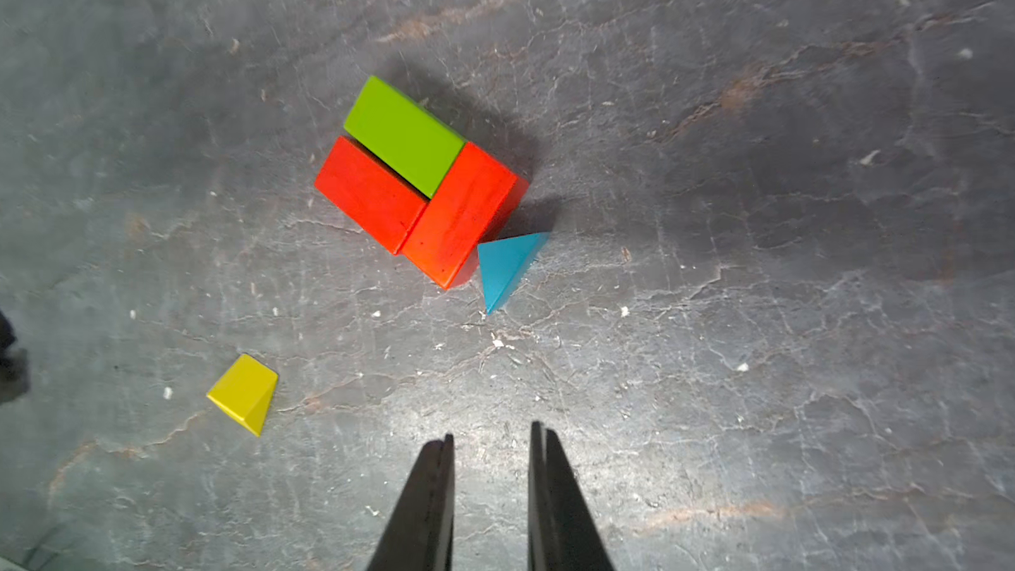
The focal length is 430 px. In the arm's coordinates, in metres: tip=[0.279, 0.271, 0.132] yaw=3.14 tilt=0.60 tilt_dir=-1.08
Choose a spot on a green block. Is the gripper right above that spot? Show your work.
Green block: at (409, 140)
Going straight down, the gripper lands at: (557, 357)
Gap right in the picture ≈ -0.065 m
Gap up in the picture ≈ 0.098 m
Picture right, in the arm's axes = (cos(yaw), sin(yaw)) = (cos(3.14), sin(3.14)) = (-1.000, 0.002)
Picture up, in the arm's axes = (-sin(yaw), cos(yaw)) = (-0.002, -1.000)
Move = gap right × picture right + gap up × picture up = -0.065 × (-1.000, 0.002) + 0.098 × (-0.002, -1.000) = (0.065, -0.098) m
Goal = tip + move = (0.279, 0.271) + (0.065, -0.098) = (0.344, 0.173) m
Distance to move = √(0.065² + (-0.098)²) = 0.118 m
Lined up (within 0.02 m)? 0.118 ≥ 0.02, so no
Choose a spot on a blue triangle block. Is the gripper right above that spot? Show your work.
Blue triangle block: at (507, 255)
Going straight down, the gripper lands at: (557, 357)
Gap right in the picture ≈ -0.019 m
Gap up in the picture ≈ 0.046 m
Picture right, in the arm's axes = (cos(yaw), sin(yaw)) = (cos(3.14), sin(3.14)) = (-1.000, 0.002)
Picture up, in the arm's axes = (-sin(yaw), cos(yaw)) = (-0.002, -1.000)
Move = gap right × picture right + gap up × picture up = -0.019 × (-1.000, 0.002) + 0.046 × (-0.002, -1.000) = (0.019, -0.046) m
Goal = tip + move = (0.279, 0.271) + (0.019, -0.046) = (0.298, 0.225) m
Distance to move = √(0.019² + (-0.046)²) = 0.050 m
Lined up (within 0.02 m)? 0.050 ≥ 0.02, so no
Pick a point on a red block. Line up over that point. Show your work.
Red block: at (376, 198)
Going straight down, the gripper lands at: (557, 357)
Gap right in the picture ≈ -0.083 m
Gap up in the picture ≈ 0.073 m
Picture right, in the arm's axes = (cos(yaw), sin(yaw)) = (cos(3.14), sin(3.14)) = (-1.000, 0.002)
Picture up, in the arm's axes = (-sin(yaw), cos(yaw)) = (-0.002, -1.000)
Move = gap right × picture right + gap up × picture up = -0.083 × (-1.000, 0.002) + 0.073 × (-0.002, -1.000) = (0.083, -0.073) m
Goal = tip + move = (0.279, 0.271) + (0.083, -0.073) = (0.362, 0.198) m
Distance to move = √(0.083² + (-0.073)²) = 0.111 m
Lined up to begin with (within 0.02 m)? 0.111 ≥ 0.02, so no
